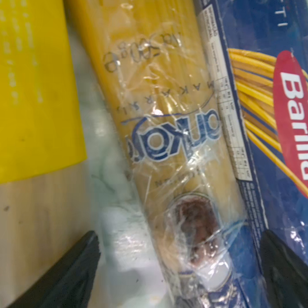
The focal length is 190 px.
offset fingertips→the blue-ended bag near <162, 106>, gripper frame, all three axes left by 0.007 m, up by 0.053 m and forward by 0.031 m
